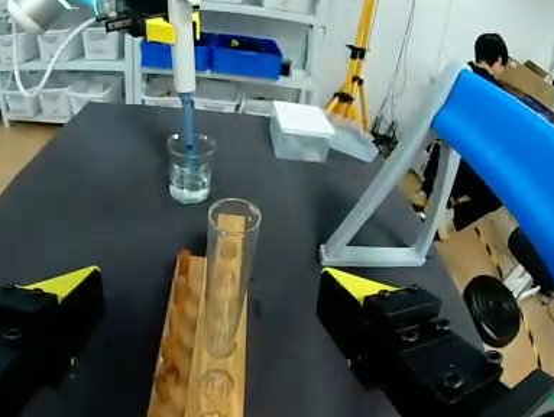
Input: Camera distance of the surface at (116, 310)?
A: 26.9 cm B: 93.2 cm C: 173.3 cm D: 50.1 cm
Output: A
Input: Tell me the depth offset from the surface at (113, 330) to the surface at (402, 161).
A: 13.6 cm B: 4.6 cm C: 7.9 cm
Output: B
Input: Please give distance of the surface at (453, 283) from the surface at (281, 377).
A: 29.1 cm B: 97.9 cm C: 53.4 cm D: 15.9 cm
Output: A
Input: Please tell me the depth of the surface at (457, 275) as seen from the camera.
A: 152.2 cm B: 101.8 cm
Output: A
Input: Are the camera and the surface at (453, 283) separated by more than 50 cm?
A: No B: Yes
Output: A
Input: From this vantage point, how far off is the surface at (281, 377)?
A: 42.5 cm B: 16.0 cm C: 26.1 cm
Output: C
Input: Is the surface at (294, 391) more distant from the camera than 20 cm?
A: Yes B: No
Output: A
